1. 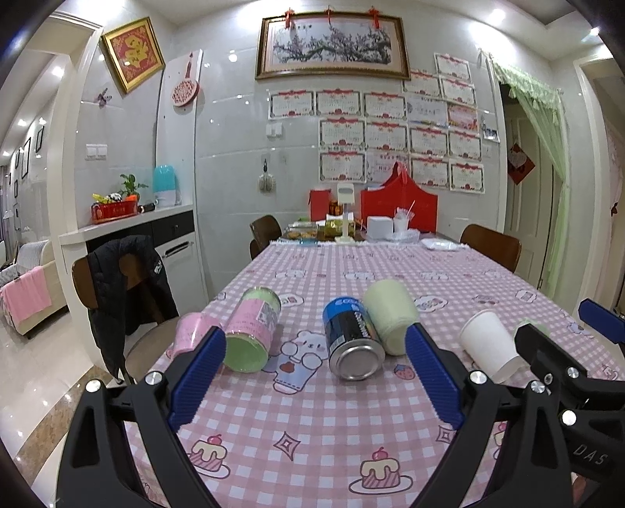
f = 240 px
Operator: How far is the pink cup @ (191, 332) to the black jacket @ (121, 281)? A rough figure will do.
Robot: The distance is about 29 inches.
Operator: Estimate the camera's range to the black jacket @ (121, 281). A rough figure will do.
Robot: 27 inches, roughly.
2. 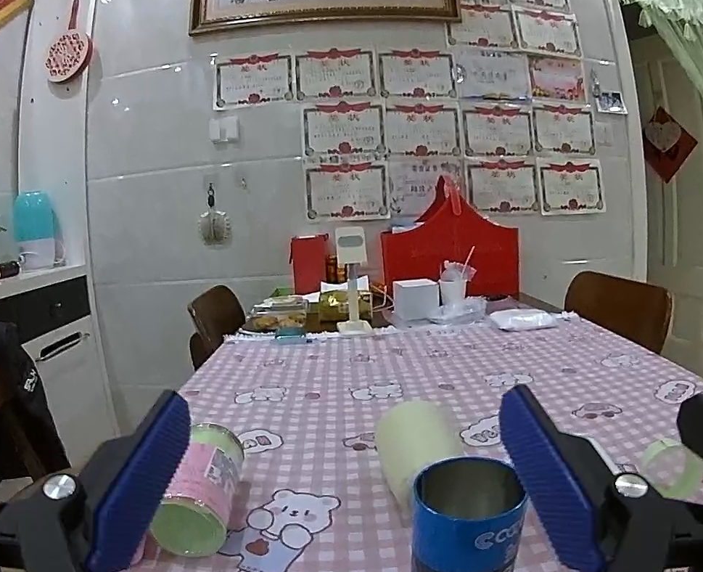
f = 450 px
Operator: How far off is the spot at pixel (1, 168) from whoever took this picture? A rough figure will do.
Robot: 50 inches from the camera.
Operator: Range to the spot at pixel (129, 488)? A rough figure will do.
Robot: Around 3 inches.
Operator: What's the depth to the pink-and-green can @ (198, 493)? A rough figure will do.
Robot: Its depth is about 12 inches.
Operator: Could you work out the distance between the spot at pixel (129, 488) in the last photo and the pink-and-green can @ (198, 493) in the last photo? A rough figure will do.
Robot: roughly 10 inches
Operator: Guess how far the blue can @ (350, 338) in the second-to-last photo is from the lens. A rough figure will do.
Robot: The depth is 10 inches.
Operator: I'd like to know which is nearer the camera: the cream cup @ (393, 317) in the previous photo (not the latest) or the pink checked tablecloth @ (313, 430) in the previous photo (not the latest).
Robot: The pink checked tablecloth is nearer.
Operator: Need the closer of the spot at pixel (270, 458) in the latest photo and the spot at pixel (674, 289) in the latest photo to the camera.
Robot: The closer one is the spot at pixel (270, 458) in the latest photo.
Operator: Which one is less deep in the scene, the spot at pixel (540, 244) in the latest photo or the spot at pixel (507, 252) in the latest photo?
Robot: the spot at pixel (507, 252) in the latest photo
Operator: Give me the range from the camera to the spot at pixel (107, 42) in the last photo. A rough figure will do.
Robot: Close to 53 inches.
